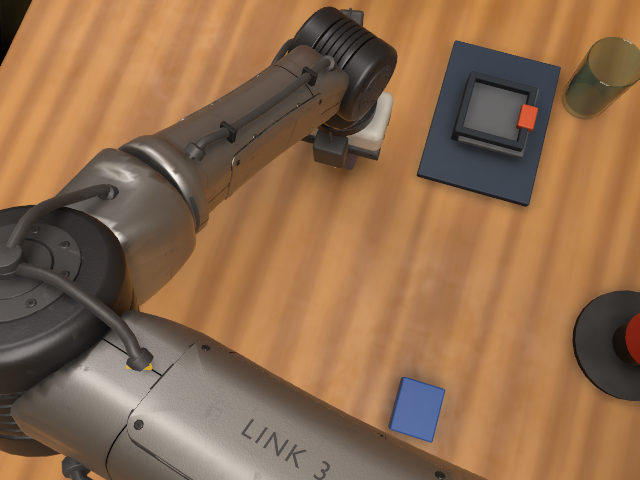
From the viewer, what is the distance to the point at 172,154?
14.20 inches

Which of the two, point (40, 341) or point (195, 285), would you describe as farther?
point (195, 285)

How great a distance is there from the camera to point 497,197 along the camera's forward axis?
67.5 cm

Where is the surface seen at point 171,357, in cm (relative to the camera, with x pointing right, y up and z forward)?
(-6.6, -5.2, 26.6)

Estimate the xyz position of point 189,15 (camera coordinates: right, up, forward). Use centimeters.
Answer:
(-16.4, 28.1, 74.6)

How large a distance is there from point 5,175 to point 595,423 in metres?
0.712

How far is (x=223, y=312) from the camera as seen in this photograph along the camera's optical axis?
2.149 ft

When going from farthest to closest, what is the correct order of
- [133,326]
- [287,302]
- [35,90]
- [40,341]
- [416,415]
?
[35,90]
[287,302]
[416,415]
[133,326]
[40,341]

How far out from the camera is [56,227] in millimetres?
294

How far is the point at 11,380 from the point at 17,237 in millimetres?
64

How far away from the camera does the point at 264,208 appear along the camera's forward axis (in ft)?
2.241

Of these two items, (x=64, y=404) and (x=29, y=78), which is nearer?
(x=64, y=404)

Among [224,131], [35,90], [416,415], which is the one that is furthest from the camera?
[35,90]

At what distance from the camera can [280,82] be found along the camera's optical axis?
1.424 feet

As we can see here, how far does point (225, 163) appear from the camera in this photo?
15.23 inches

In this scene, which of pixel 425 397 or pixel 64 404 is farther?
pixel 425 397

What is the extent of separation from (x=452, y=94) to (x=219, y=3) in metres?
0.313

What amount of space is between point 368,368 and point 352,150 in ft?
0.760

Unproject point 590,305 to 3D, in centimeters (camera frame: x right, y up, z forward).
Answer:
(29.1, -7.1, 64.1)

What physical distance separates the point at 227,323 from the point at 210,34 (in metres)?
0.359

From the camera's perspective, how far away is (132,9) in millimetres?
750

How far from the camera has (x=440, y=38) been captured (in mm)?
732

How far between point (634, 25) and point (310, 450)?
2.355ft
